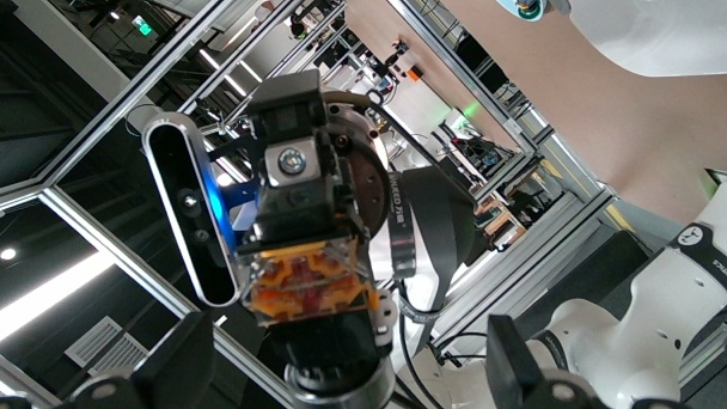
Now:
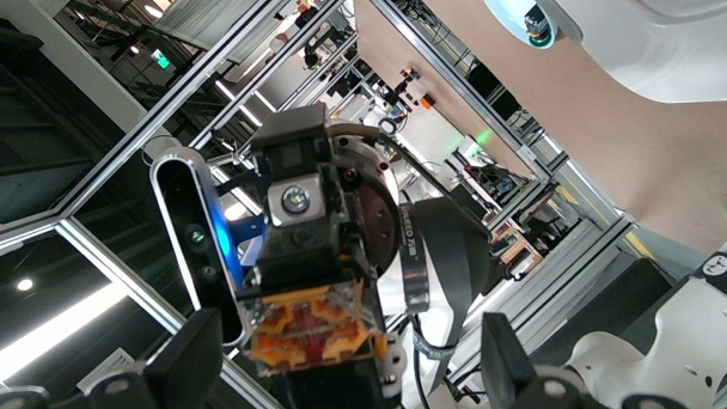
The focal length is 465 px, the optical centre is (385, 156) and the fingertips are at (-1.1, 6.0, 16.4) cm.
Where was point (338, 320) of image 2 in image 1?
[334, 274]
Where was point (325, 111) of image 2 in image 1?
[319, 77]
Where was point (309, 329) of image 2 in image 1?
[306, 282]
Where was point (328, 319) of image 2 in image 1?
[324, 273]
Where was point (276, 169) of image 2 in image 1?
[272, 132]
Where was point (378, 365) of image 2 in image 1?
[371, 316]
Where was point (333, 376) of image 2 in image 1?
[328, 326]
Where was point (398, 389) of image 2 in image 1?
[389, 339]
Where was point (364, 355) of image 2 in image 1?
[358, 307]
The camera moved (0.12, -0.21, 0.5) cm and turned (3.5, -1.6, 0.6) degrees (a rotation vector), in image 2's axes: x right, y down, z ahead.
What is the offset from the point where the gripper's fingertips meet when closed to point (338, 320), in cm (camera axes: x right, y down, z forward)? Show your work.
Match in image 1: (334, 274)
Lens distortion: small, but there's too little parallax to triangulate reliably
Depth ≈ 16.0 cm
Right of the camera = (x - centre x) · depth / focal length = (338 - 385) · 16.0 / 465 = -1.6 cm
Down from the camera = (y - centre y) · depth / focal length = (320 - 156) · 16.0 / 465 = 5.6 cm
Offset = (right, down, depth) - fingertips = (-1.6, 5.6, 16.0) - (-1.1, 6.0, 16.4) = (-0.5, -0.4, -0.4) cm
Between the fingers? yes
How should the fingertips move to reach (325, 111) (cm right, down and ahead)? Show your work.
Match in image 1: (319, 77)
Lens distortion: small
Corrected for the turn = (319, 77) rotated by (-3.5, 1.6, -0.6) degrees = (332, 107)
Shift in x = 332 - 325 = 7 px, too small to triangulate
Depth ≈ 19.4 cm
Right of the camera = (x - centre x) · depth / focal length = (325 - 385) · 19.4 / 465 = -2.5 cm
Down from the camera = (y - centre y) · depth / focal length = (111 - 156) · 19.4 / 465 = -1.9 cm
Offset = (right, down, depth) - fingertips = (-2.5, -1.9, 19.4) - (-1.1, 6.0, 16.4) = (-1.4, -7.9, 3.0) cm
Between the fingers? no
